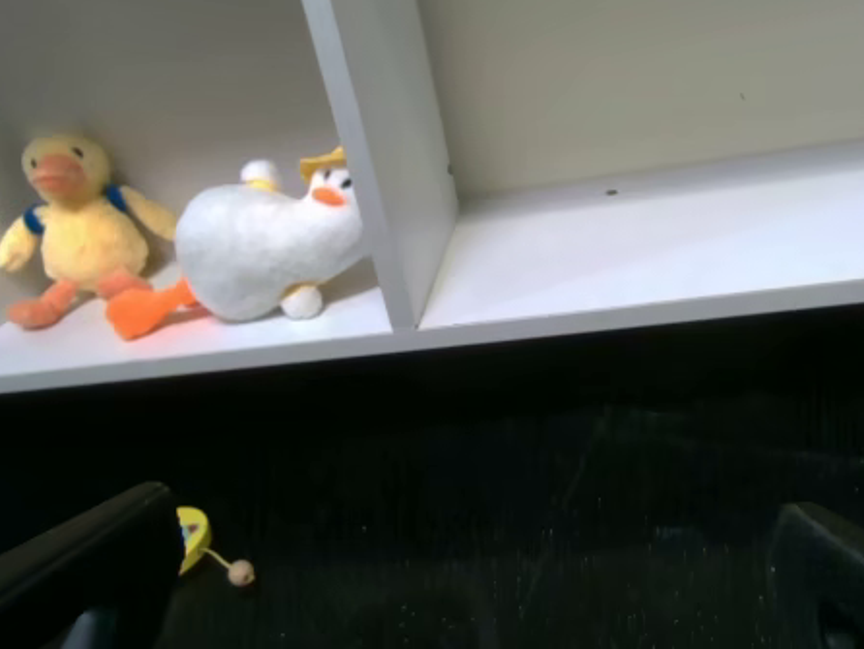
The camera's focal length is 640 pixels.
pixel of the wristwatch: Not in frame
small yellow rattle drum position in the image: (200, 539)
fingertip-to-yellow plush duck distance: 43.4 cm
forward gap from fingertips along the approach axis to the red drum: Not visible
